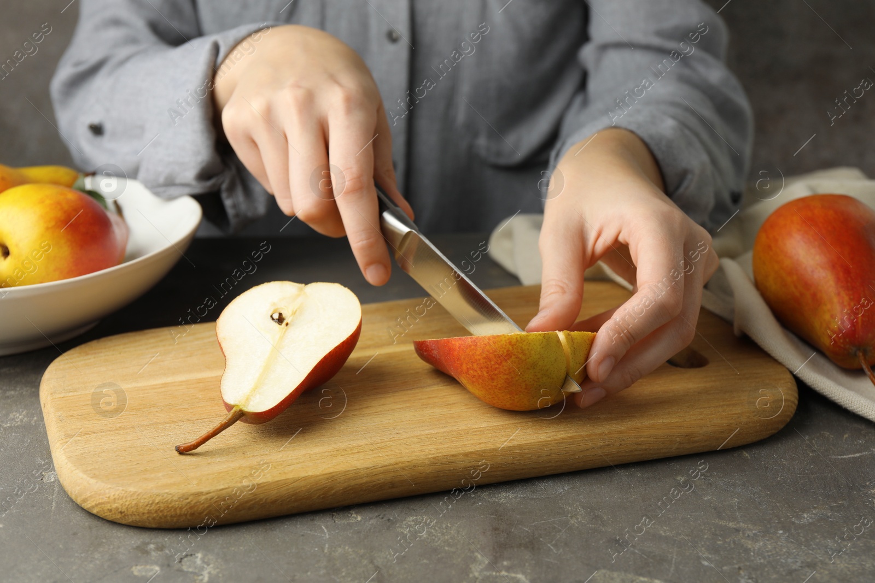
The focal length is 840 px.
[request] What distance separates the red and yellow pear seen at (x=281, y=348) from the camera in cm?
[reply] 38.1 centimeters
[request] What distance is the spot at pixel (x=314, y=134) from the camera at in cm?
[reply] 42.7 centimeters
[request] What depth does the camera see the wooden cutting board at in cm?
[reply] 37.5 centimeters
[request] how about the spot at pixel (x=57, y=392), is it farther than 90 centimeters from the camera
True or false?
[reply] false
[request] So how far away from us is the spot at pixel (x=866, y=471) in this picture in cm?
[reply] 36.5 centimeters
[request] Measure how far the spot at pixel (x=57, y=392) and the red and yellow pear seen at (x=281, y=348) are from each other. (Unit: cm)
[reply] 10.6 centimeters
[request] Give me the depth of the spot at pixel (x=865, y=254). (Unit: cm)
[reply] 41.7 centimeters
